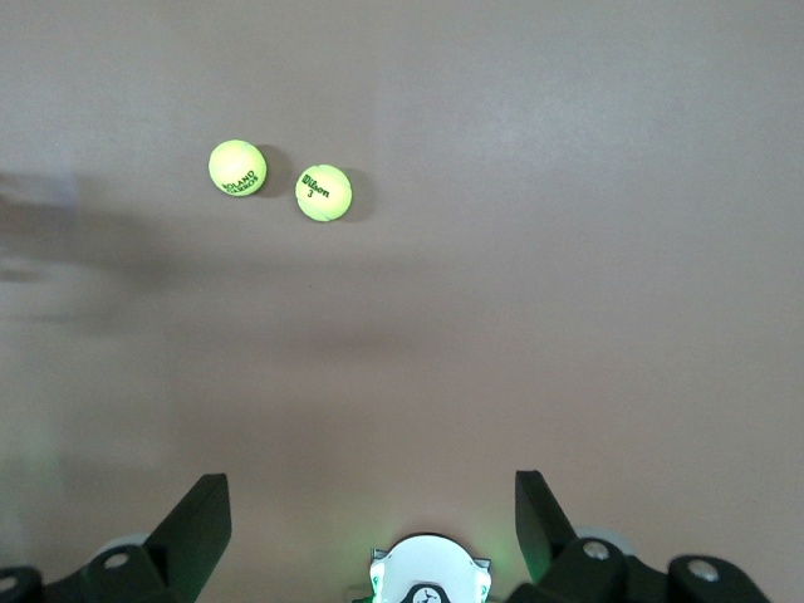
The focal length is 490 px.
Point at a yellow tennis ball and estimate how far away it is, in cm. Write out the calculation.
Position in the image: (239, 168)
Opposite edges: (219, 186), (256, 148)
Span in pixels = √((256 - 219)² + (186 - 148)²) = 53 px
Real span ≈ 6.5 cm
Distance from the camera = focal length · real span / span in pixels = 490 · 6.5 / 53 = 60.1 cm
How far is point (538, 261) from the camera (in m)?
0.64
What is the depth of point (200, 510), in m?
0.13
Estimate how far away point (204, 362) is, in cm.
71.7
